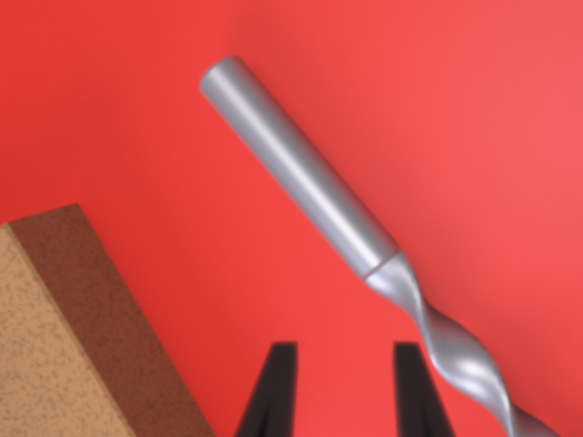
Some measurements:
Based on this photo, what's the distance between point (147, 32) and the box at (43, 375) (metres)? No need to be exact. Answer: Roughly 0.08 metres.
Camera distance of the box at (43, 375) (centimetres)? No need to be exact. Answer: About 17 centimetres from the camera.
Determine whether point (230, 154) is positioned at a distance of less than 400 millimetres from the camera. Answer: yes
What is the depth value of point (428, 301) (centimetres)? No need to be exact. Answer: 16 centimetres or so.
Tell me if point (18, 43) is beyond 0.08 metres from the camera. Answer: yes
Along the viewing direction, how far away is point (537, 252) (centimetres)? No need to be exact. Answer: I'd say 15 centimetres.
